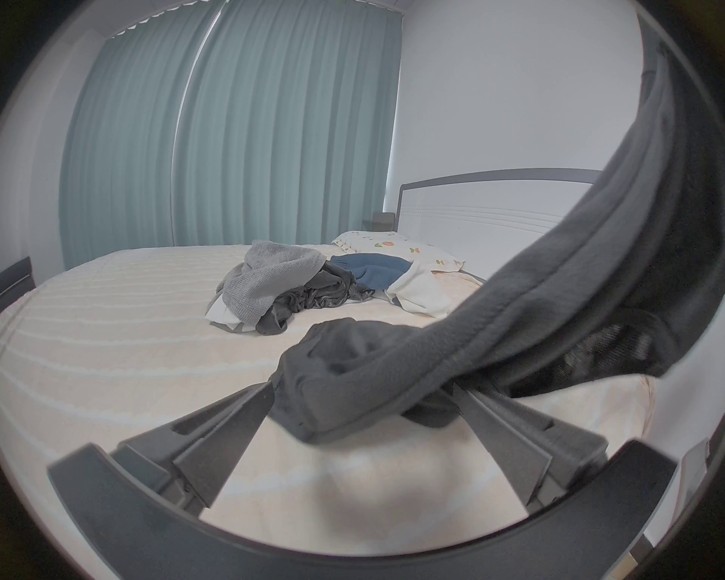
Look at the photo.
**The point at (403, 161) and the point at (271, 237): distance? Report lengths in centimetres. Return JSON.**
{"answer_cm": 112.9}

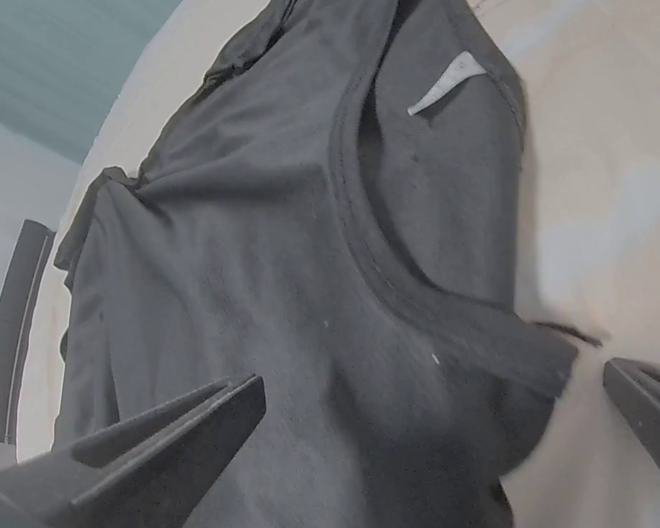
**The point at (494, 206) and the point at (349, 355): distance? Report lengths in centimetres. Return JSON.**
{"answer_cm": 6.2}

